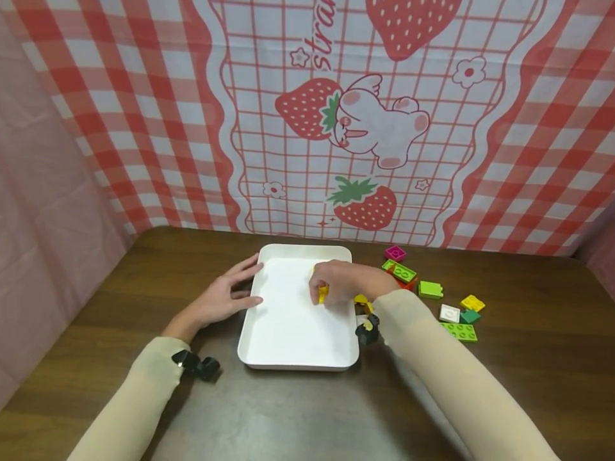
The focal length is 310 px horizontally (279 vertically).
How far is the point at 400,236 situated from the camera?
697 millimetres

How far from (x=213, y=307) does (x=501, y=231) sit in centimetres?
59.9

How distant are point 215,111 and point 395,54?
0.956ft

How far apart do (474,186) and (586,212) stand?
0.773 feet

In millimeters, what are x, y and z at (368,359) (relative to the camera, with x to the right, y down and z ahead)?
(100, 233, 506)

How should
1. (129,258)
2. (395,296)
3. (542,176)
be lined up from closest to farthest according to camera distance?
(395,296)
(542,176)
(129,258)

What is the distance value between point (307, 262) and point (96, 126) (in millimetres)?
470

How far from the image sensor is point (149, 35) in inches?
17.16

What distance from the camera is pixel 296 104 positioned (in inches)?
19.24

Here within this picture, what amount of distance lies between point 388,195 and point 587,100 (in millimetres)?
338

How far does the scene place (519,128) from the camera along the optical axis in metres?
0.494

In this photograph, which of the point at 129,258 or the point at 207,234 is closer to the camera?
the point at 129,258

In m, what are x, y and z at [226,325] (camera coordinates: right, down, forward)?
(-0.141, 0.185, 0.554)

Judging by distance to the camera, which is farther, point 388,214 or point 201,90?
point 388,214

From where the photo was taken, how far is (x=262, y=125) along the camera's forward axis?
525mm

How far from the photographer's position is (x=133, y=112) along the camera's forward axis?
1.781ft

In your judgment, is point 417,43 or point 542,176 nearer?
point 417,43

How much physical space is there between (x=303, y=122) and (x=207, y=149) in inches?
7.39

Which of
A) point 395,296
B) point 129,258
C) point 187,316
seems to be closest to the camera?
point 395,296

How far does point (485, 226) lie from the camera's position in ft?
2.125

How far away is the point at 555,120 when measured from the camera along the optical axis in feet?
1.570

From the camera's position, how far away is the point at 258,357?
490 mm

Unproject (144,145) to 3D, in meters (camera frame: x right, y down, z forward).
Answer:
(-0.302, -0.177, 0.590)
